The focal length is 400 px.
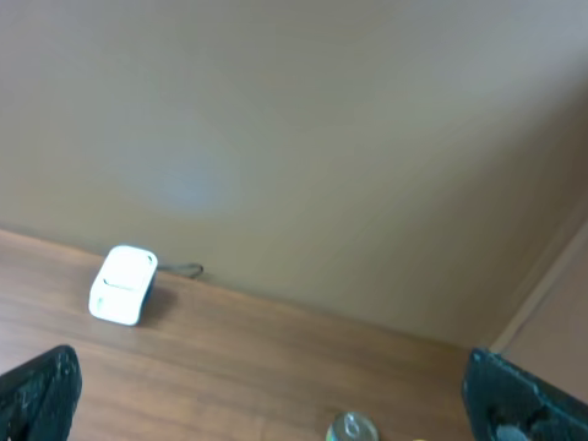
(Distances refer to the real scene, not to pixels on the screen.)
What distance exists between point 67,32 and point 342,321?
2.515 ft

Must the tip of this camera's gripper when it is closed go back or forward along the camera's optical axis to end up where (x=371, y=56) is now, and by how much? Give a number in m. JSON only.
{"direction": "forward", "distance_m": 0.556}

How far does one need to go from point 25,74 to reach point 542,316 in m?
1.07

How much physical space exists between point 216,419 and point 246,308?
0.867ft

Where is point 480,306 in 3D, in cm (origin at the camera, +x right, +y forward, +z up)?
(40.6, 88.7, -18.8)

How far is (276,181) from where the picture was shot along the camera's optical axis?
0.77m

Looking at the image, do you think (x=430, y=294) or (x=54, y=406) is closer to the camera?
(x=54, y=406)

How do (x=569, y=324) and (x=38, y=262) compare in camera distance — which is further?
(x=38, y=262)

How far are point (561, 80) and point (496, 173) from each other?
17.5 cm

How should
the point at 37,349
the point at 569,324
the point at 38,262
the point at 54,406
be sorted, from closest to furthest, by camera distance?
1. the point at 54,406
2. the point at 37,349
3. the point at 569,324
4. the point at 38,262

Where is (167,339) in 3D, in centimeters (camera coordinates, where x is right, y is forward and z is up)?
(-22.9, 70.3, -21.5)

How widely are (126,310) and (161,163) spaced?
282mm

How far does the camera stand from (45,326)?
65.3 centimetres

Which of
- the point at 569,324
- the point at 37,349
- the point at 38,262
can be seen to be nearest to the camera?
the point at 37,349

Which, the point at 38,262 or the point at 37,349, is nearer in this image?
the point at 37,349

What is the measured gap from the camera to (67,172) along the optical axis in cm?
77.3

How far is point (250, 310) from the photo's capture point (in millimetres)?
831

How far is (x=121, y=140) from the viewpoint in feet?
2.42

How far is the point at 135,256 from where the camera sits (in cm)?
74.1

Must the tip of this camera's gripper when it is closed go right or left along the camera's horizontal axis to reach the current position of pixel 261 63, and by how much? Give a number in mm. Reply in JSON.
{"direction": "left", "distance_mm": 49}

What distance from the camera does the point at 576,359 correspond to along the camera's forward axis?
69.6 cm

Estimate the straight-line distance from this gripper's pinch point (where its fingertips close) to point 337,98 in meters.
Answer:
0.64

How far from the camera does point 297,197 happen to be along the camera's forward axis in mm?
782

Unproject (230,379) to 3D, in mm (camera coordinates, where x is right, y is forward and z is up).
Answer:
(-108, 673, -271)

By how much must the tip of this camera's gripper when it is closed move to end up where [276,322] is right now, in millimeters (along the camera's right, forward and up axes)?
(-32, 728, -177)

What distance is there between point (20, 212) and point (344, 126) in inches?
27.82

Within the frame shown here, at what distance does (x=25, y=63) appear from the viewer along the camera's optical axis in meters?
0.67
